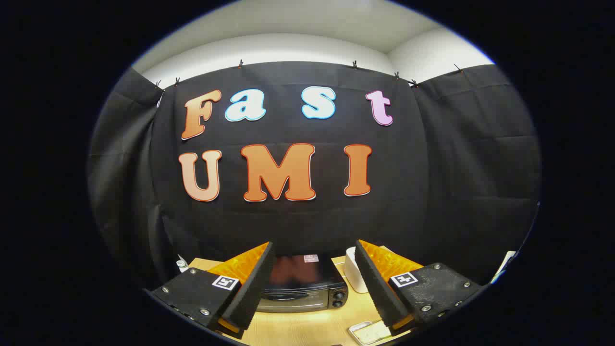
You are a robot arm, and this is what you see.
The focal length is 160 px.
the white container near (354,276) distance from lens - 18 in
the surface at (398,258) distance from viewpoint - 4 in
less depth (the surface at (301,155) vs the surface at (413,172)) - the surface at (301,155)
